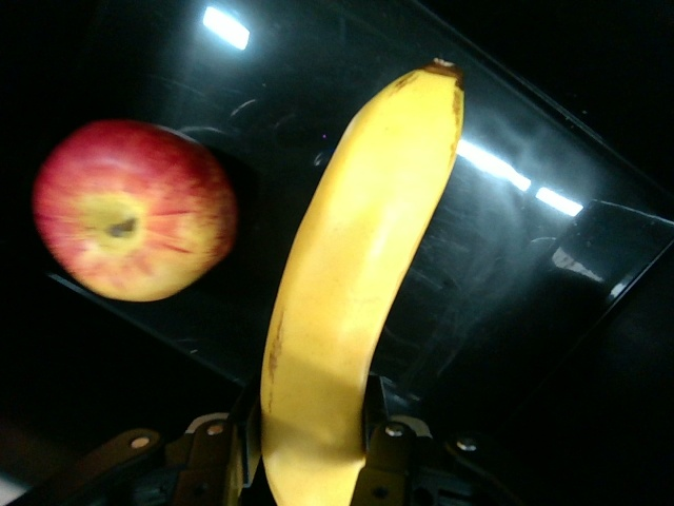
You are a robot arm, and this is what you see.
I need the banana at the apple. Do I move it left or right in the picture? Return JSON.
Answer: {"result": "left"}
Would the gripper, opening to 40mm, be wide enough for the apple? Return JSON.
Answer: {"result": false}
